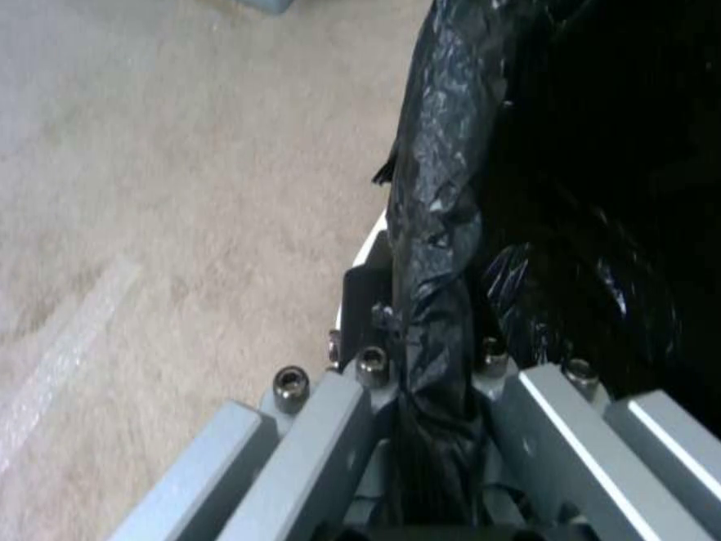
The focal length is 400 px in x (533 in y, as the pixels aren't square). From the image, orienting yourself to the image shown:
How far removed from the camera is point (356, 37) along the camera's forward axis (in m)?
0.590

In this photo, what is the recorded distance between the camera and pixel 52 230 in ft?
1.705

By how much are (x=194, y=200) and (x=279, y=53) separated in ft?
0.707

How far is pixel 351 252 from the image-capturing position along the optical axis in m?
0.459

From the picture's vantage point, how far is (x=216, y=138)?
543mm

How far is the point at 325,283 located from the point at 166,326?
0.604ft

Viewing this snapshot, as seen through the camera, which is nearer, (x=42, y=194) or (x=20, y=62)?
(x=42, y=194)

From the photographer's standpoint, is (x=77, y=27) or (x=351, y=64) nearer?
(x=351, y=64)

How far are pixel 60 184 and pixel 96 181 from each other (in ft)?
0.183

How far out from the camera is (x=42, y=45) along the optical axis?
0.670m

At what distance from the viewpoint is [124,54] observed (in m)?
0.635

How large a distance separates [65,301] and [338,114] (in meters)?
0.382

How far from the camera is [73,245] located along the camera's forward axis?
0.506 m

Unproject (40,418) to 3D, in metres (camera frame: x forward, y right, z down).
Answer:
(0.420, -0.345, 0.119)

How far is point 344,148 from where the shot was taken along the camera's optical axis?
0.515 metres

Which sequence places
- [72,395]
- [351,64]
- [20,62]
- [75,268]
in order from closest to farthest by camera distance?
[72,395] < [75,268] < [351,64] < [20,62]

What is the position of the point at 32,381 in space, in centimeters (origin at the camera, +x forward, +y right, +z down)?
(43.8, -36.9, 9.4)

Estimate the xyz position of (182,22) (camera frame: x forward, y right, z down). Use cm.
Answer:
(64.7, -29.3, -30.7)

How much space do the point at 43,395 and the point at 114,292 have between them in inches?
4.23

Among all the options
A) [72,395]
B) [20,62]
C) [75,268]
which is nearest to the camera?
[72,395]

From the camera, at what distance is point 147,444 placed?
398 millimetres

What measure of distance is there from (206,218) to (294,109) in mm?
164

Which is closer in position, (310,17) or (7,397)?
(7,397)
